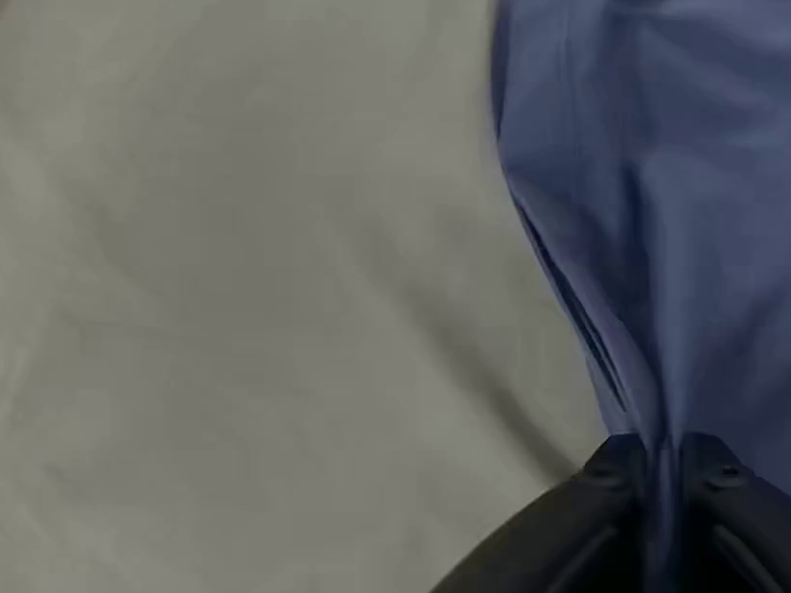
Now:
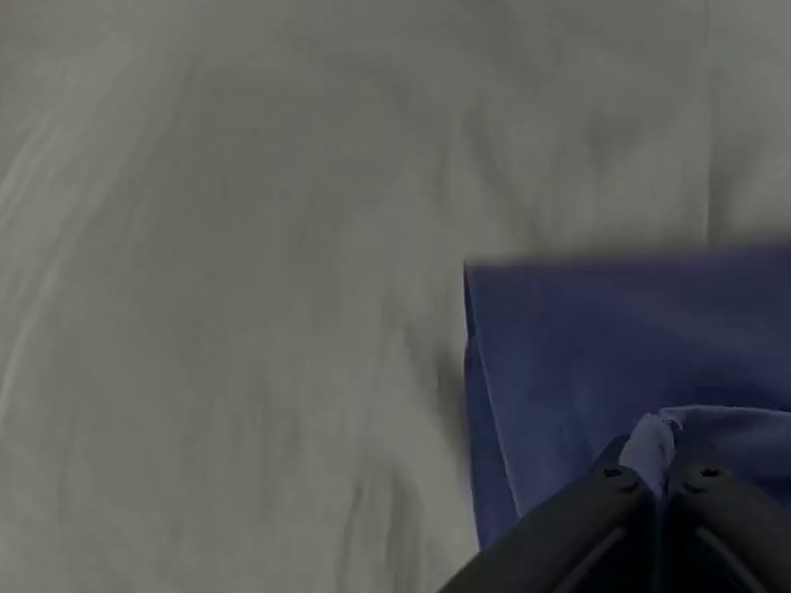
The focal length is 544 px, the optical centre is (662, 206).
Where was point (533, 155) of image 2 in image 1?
[559, 415]
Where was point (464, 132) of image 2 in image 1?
[449, 356]
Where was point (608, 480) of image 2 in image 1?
on the gripper
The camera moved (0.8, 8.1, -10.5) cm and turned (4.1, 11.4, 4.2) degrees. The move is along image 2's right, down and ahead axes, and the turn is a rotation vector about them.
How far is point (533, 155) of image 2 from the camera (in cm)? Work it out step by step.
Match in image 1: (559, 415)
Lens distortion: too large to triangulate
Depth by eye: about 21.7 cm
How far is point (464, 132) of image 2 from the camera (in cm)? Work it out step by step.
Match in image 1: (449, 356)
Lens distortion: too large to triangulate
Depth by eye: about 21.6 cm
